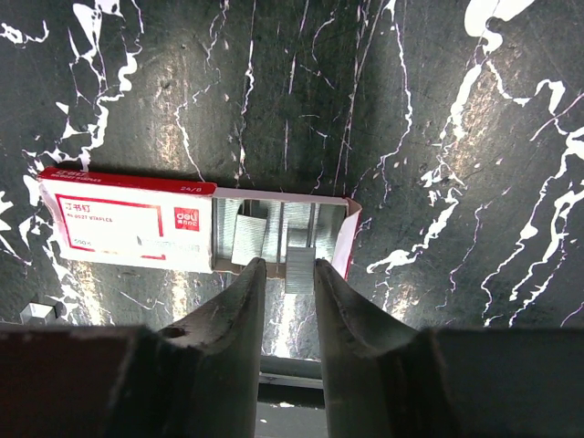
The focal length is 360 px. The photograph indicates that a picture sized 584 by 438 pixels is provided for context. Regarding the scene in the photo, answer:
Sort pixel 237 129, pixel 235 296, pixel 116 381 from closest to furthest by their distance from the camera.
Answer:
pixel 116 381 < pixel 235 296 < pixel 237 129

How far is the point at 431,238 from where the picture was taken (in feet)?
0.52

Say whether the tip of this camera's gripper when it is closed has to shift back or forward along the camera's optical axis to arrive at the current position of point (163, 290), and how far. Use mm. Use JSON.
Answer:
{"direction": "forward", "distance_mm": 29}

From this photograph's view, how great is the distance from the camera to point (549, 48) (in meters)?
0.12

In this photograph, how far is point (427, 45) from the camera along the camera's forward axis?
4.65 inches

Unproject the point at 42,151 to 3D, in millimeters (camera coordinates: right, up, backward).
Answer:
(-101, 29, -141)

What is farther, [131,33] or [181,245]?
[181,245]

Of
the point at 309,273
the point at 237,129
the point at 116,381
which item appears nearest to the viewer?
the point at 116,381

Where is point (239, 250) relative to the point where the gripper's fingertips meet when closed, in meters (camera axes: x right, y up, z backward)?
(-0.022, 0.008, -0.005)

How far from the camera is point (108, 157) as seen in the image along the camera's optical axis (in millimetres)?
142

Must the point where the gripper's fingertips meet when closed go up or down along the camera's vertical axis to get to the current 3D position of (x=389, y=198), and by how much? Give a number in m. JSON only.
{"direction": "up", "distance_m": 0.029}

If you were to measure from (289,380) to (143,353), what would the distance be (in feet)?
0.65

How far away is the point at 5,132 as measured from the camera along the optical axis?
13.8cm

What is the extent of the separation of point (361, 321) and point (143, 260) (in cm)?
10.8

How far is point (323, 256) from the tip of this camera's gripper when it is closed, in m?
0.02

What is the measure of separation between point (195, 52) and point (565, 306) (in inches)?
8.04

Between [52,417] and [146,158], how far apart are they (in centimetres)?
12.6

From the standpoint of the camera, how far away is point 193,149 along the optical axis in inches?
5.48

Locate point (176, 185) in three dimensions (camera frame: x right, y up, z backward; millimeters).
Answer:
(-47, 15, -141)

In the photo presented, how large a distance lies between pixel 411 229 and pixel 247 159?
0.08 meters

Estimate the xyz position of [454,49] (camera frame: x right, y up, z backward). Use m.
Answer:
(0.053, 0.058, -0.119)

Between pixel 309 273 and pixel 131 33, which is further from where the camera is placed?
pixel 309 273

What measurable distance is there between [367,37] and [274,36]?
3.1 cm

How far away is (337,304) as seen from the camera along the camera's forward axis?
0.312 feet

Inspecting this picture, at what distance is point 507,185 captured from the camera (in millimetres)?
144

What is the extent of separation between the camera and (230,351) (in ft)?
0.23

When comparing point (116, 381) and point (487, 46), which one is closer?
point (116, 381)
